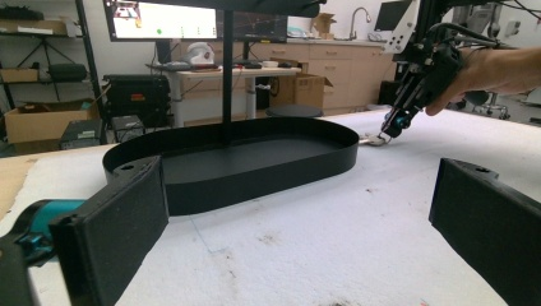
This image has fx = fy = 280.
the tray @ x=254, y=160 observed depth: 33.9 centimetres
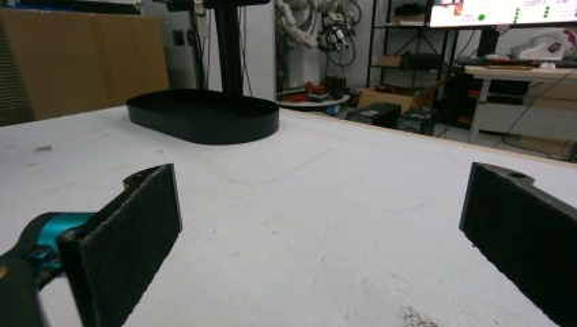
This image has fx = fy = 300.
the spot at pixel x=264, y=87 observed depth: 252.3 centimetres
